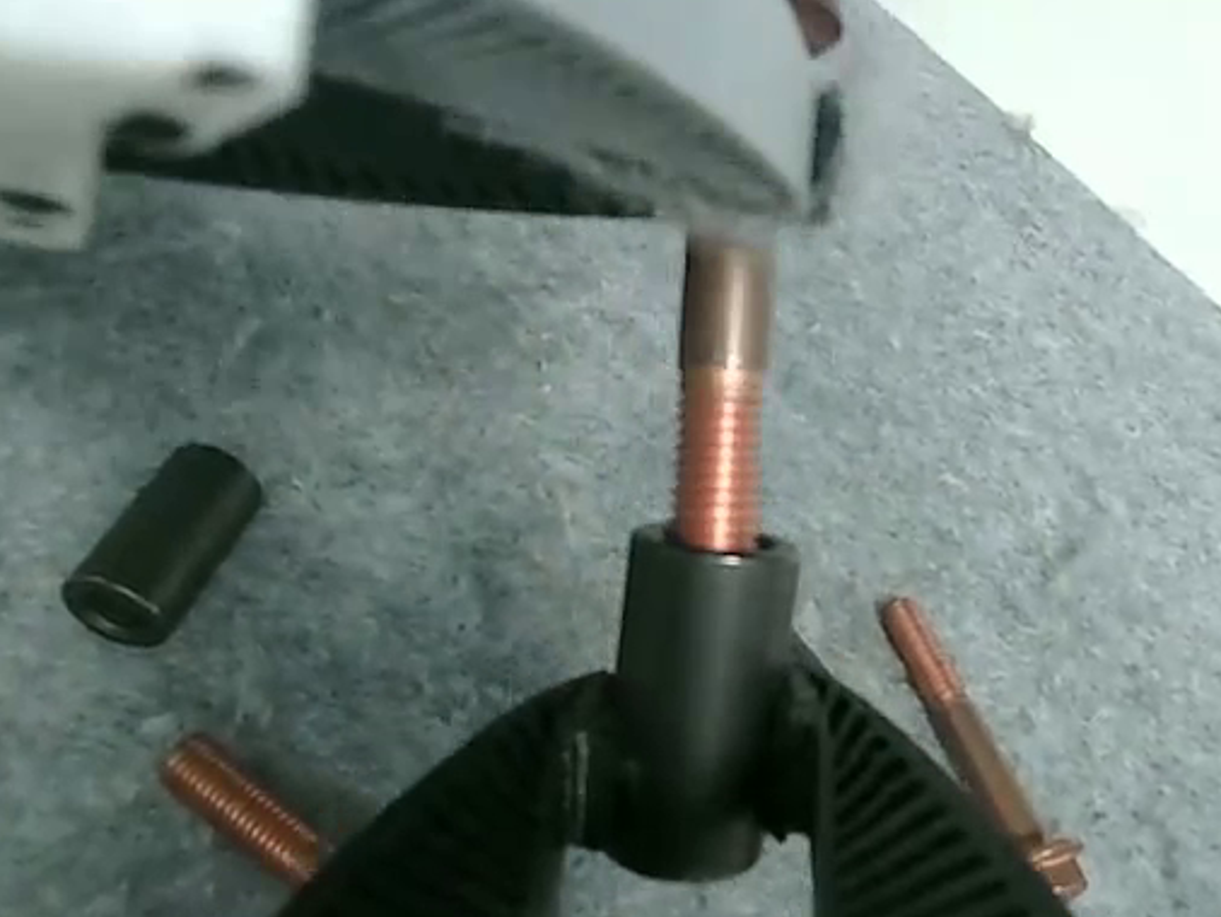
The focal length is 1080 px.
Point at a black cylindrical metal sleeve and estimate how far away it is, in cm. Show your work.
Location: (136, 582)
Opposite edges: (97, 631), (237, 462)
Apparent size = √((237 - 97)² + (631 - 462)²) = 219 px
Physical size ≈ 3.7 cm
Distance from the camera = focal length · physical size / apparent size = 1080 · 3.7 / 219 = 18.2 cm
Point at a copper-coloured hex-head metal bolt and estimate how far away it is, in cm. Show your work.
Location: (973, 751)
Opposite edges: (880, 604), (1075, 895)
Apparent size = √((1075 - 880)² + (895 - 604)²) = 350 px
Physical size ≈ 7.4 cm
Distance from the camera = focal length · physical size / apparent size = 1080 · 7.4 / 350 = 22.8 cm
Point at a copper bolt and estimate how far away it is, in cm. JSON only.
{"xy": [201, 775], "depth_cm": 17.1}
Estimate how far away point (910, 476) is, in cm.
29.5
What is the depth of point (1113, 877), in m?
0.239
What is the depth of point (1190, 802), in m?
0.263
